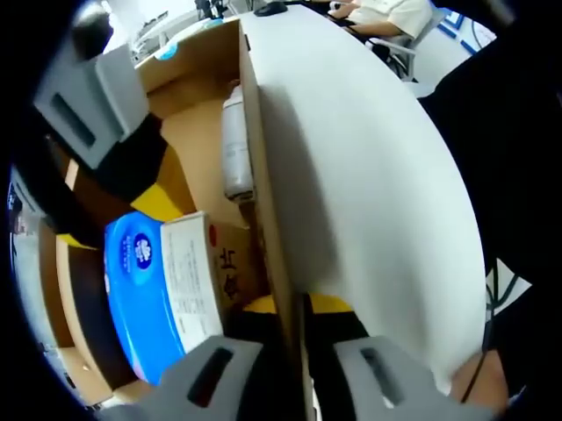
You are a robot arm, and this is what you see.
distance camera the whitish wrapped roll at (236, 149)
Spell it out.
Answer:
twelve centimetres
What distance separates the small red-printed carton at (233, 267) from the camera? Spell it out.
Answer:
nine centimetres
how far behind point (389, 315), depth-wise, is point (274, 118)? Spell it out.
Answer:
four centimetres
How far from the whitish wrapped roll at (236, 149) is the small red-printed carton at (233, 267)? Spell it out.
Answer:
eight centimetres
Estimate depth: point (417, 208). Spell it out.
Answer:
fourteen centimetres
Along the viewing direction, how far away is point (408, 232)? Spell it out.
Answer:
fourteen centimetres
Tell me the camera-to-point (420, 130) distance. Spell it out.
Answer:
sixteen centimetres
